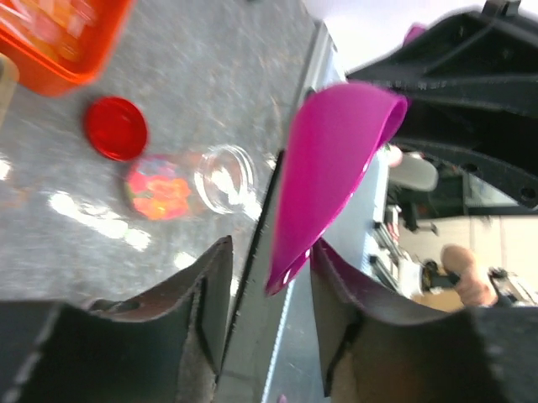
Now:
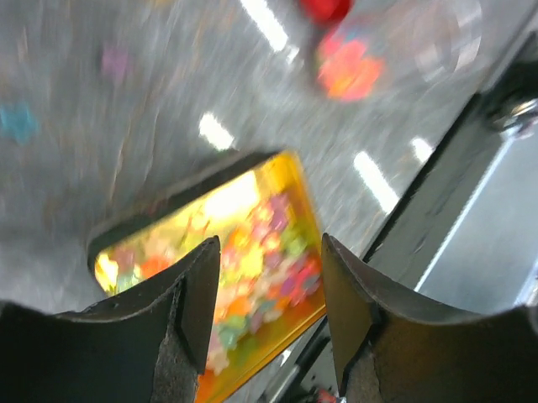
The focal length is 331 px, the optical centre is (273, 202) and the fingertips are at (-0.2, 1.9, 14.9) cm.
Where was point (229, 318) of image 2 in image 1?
out of view
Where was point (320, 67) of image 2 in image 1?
[134, 198]
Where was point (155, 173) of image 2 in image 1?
out of view
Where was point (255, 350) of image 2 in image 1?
out of view
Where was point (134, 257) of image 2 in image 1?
out of view
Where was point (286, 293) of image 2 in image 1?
out of view
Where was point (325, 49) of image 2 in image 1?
[133, 182]
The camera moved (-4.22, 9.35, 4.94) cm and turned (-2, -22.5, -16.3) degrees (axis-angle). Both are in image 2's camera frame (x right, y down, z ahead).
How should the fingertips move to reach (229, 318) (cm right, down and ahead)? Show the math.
Same point in image 1: out of view, so can't triangulate
Depth ~ 31.0 cm
Right of the camera = (x - centre x) * depth / focal length = (229 - 273) * 31.0 / 331 = -4.1 cm
Down from the camera = (y - centre y) * depth / focal length = (318 - 202) * 31.0 / 331 = 10.9 cm
From the fingertips = (right, down, depth) - fingertips = (-4.1, 10.9, 31.0) - (-0.2, 1.9, 14.9) = (-3.9, 9.0, 16.1) cm
Between the fingers? no
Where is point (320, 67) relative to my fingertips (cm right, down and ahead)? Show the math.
Same point in image 1: (134, 198)
Lens distortion: small
Corrected for the turn = (134, 198) rotated by (2, 22.5, 16.3) degrees = (277, 169)
Shift in y = 169 - 67 = 102 px
Pixels from centre = 169 - 202 = -33 px
Depth = (focal length * move down - pixels from centre * move ahead) / shift = (331 * 9.35 - (-33) * 4.94) / 102 = (3094.85 - (-163.02)) / 102 = 3257.87 / 102 = 31.9 cm
Right of the camera = (x - centre x) * depth / focal length = (320 - 273) * 31.9 / 331 = 4.5 cm
Down from the camera = (y - centre y) * depth / focal length = (67 - 202) * 31.9 / 331 = -13.0 cm
From the fingertips = (right, down, depth) - fingertips = (4.5, -13.0, 31.9) - (-0.2, 1.9, 14.9) = (4.7, -14.9, 17.0) cm
Between the fingers? no
